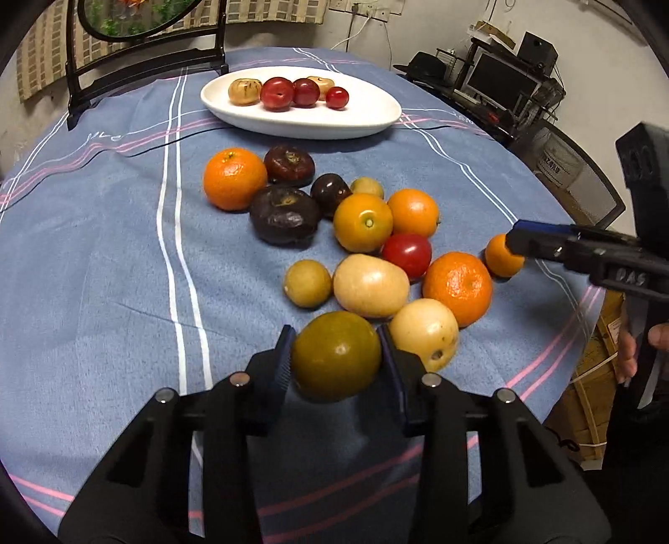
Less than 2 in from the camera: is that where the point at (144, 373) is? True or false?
False.
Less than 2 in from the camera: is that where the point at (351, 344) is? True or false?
False.
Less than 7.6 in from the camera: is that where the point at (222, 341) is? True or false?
True.
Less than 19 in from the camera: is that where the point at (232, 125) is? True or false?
True.
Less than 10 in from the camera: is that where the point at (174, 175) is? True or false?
True.
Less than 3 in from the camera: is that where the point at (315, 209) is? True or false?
False.
